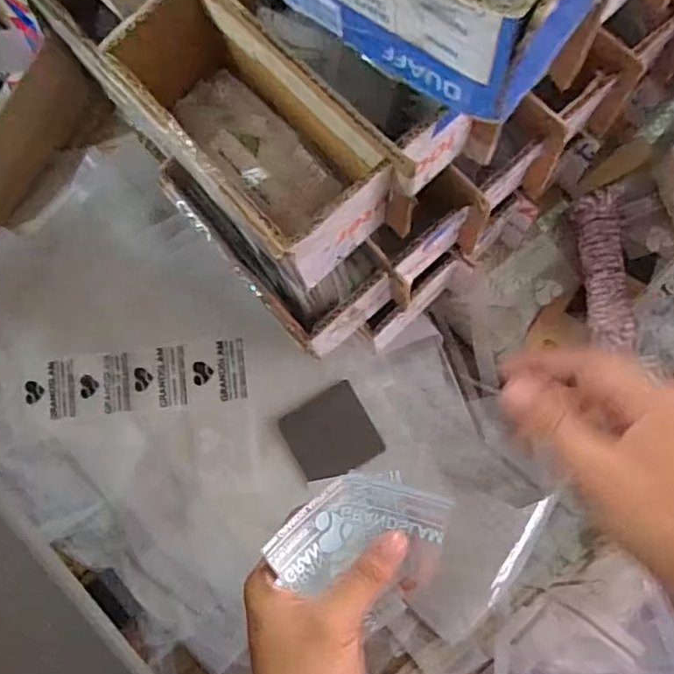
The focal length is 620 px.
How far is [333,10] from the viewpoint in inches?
12.08

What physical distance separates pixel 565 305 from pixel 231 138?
304 millimetres

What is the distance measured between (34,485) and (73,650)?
0.546 feet

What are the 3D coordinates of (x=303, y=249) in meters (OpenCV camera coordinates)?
(-0.017, -0.043, 0.324)

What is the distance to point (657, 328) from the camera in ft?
1.72

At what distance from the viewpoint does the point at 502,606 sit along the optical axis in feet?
1.72

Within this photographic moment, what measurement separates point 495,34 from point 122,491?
0.49m

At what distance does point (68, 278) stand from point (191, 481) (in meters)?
0.23

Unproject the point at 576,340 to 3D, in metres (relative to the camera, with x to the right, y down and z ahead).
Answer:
(0.199, 0.005, 0.523)

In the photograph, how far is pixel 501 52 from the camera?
257 millimetres

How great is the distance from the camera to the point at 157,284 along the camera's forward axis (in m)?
0.60

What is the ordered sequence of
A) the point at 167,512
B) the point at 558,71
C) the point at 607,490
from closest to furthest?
1. the point at 607,490
2. the point at 558,71
3. the point at 167,512

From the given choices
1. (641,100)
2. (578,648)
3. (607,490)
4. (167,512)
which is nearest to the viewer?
(607,490)

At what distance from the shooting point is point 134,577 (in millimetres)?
563

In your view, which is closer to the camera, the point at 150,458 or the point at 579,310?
the point at 579,310

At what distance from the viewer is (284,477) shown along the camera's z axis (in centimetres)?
55.8

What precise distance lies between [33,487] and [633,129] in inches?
24.43

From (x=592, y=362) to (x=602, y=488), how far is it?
7.1 centimetres

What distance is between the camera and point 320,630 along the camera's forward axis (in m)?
0.29

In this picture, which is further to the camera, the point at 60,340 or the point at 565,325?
the point at 60,340

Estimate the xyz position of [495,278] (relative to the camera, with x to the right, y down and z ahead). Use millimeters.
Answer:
(136, -48, 545)

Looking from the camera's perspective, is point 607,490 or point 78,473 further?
point 78,473

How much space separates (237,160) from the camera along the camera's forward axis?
15.32 inches
